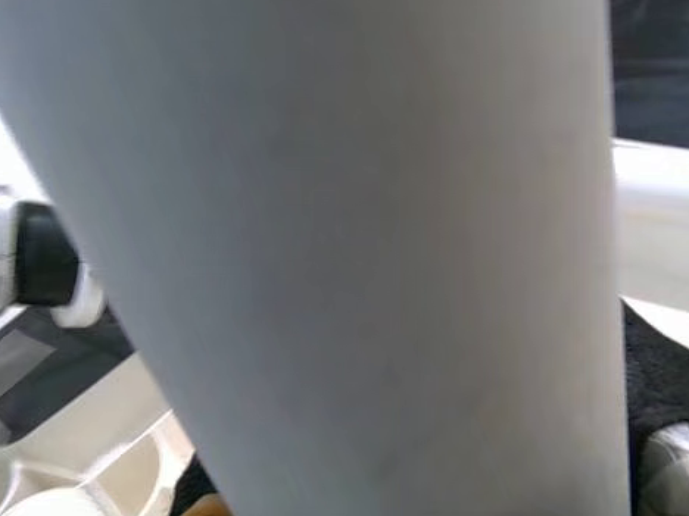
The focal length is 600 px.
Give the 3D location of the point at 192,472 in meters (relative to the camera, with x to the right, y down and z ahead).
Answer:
(-0.022, 0.031, 0.087)

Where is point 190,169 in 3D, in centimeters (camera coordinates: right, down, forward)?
(-1.2, -0.7, 4.7)

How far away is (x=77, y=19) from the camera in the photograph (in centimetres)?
4.4

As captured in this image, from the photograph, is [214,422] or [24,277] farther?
[24,277]

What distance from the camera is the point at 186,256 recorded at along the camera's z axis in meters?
0.05

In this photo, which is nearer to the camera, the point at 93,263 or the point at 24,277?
the point at 93,263

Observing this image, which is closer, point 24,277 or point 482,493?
point 482,493

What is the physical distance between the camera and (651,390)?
6.8 cm

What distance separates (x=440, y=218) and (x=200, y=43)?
2.2 cm

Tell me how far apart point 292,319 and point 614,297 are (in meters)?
0.03

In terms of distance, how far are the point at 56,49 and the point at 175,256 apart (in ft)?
0.06

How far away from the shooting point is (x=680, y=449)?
0.07 metres

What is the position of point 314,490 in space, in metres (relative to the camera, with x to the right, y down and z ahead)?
(-0.003, 0.024, 0.061)

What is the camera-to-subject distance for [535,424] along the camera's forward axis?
0.06 meters

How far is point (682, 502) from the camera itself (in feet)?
0.22

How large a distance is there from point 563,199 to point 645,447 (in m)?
0.03

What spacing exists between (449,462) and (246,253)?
0.03 m

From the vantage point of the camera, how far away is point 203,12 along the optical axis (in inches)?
1.64

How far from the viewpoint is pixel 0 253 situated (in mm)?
248

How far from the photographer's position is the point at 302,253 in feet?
0.16
